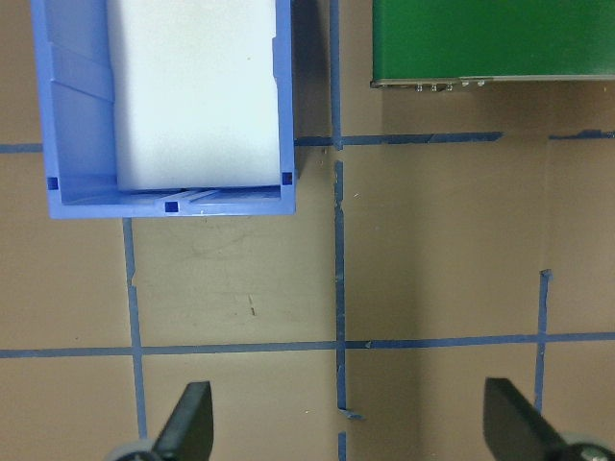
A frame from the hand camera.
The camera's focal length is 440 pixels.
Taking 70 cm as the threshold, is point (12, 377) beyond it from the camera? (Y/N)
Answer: N.
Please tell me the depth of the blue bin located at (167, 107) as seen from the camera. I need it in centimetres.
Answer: 45.8 cm.
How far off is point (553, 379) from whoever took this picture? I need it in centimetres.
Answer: Roughly 53.9 cm.
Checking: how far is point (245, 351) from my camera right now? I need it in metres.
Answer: It's roughly 0.533 m from the lens.
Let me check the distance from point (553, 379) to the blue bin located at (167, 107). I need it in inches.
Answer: Straight line: 21.5 in.
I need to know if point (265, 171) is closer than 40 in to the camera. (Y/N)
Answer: Y.
